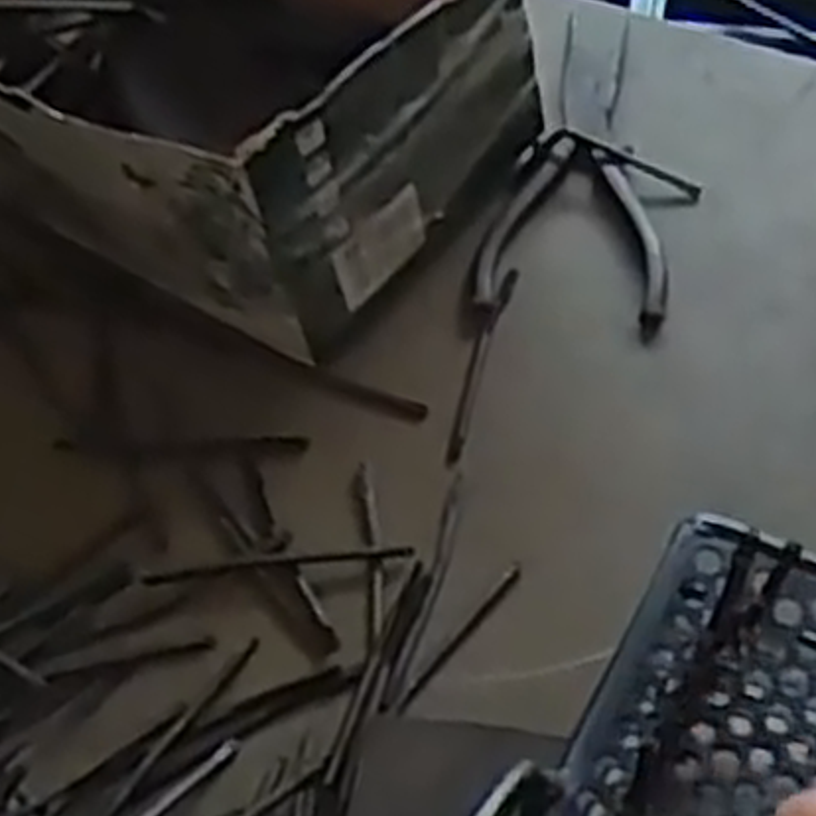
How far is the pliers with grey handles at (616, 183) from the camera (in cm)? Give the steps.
Opposite edges: (548, 133), (495, 311)
Actual size ≈ 7.8 cm
Size in the image = √((548 - 495)² + (311 - 133)²) = 186 px
Focal length ≈ 1530 px
Depth = focal length × actual size / size in the image = 1530 × 7.8 / 186 = 64.2 cm
